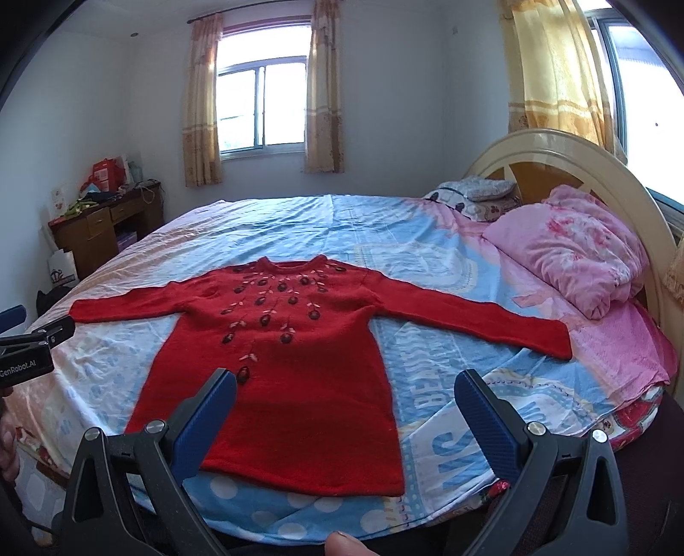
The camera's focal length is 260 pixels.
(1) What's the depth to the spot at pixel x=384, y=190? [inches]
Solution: 88.0 inches
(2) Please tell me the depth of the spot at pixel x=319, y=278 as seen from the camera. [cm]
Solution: 55.4 centimeters
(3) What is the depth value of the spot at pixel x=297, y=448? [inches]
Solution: 9.8 inches
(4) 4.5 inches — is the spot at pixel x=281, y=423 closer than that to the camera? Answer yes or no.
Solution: no
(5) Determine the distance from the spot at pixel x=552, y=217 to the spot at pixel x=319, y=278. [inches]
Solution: 30.3 inches
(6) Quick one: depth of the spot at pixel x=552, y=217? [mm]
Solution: 636 millimeters
